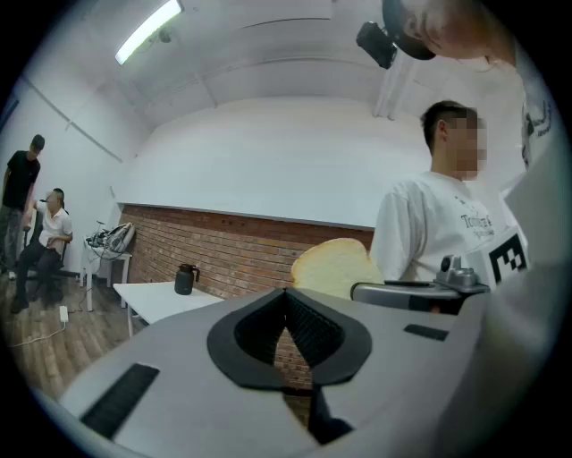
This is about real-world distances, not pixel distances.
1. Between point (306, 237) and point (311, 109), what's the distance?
About 133.6cm.
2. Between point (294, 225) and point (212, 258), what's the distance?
About 73.6cm.
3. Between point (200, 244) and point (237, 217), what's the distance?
About 42.1cm.
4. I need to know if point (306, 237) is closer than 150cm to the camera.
yep
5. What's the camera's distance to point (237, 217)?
The depth is 110.3cm.
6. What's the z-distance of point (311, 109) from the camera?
Somewhere near 114.9cm.
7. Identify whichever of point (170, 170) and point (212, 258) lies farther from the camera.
Point (170, 170).
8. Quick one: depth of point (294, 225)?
Its depth is about 102.6cm.
